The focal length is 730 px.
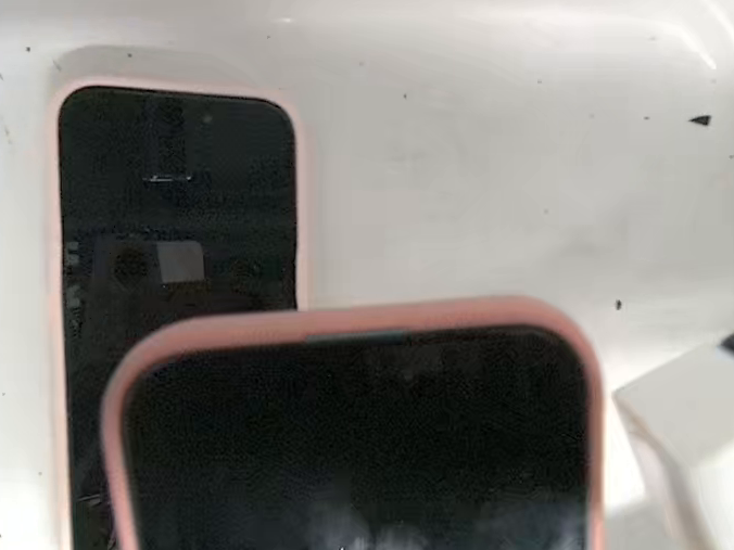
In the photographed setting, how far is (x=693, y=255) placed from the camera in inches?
11.93

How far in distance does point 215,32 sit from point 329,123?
1.74 inches

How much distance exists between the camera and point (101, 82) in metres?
0.24

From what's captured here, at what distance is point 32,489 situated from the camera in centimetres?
22.8

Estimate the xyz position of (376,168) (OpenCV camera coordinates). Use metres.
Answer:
(0.005, -0.034, 0.263)

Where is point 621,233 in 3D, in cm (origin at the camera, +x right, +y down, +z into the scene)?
(10.6, -1.6, 29.3)

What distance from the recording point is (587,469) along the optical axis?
0.10m

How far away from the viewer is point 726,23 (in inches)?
11.44

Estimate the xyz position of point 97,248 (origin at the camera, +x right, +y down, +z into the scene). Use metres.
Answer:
(-0.081, -0.006, 0.234)

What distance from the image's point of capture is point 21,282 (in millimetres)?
229

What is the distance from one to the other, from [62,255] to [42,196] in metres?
0.02

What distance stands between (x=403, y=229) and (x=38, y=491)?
141mm

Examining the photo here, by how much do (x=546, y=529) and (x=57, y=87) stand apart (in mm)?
195

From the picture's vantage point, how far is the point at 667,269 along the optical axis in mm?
300

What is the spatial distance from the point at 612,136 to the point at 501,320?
0.709 feet

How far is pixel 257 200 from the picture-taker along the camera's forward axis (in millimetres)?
249

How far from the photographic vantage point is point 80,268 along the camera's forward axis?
23.3 centimetres

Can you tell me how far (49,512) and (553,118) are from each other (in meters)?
0.22
